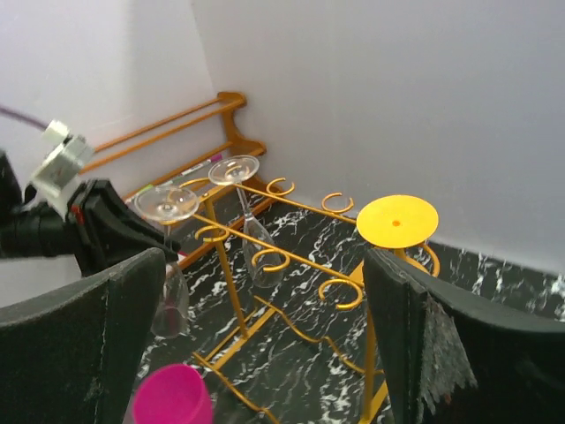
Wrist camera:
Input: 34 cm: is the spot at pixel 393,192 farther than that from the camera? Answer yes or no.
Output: Yes.
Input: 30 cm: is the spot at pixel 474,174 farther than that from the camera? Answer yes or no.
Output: Yes.
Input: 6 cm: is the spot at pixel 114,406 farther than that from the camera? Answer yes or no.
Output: Yes.
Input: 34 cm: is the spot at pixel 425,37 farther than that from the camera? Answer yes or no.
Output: Yes.
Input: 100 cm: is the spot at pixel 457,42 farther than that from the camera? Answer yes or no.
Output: No.
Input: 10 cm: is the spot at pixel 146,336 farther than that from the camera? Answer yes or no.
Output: Yes.
